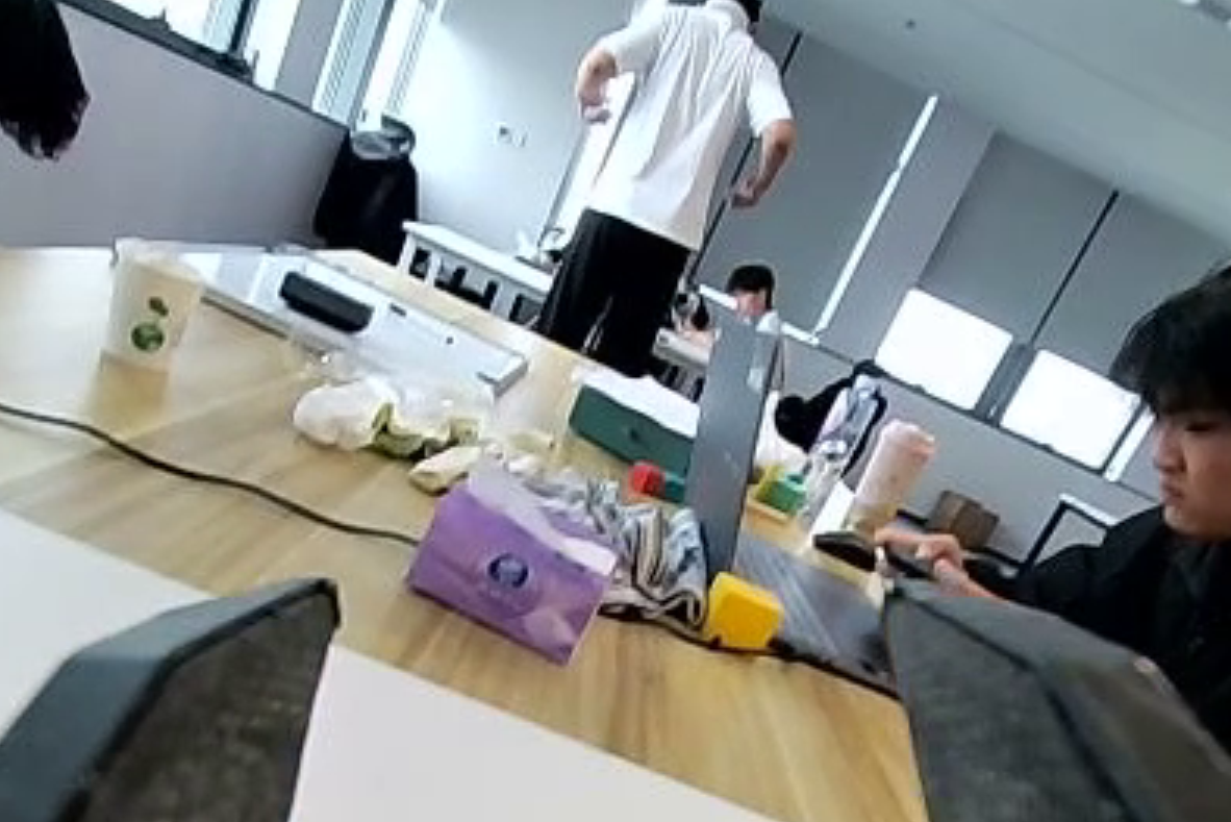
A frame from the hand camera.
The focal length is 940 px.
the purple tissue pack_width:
103 millimetres
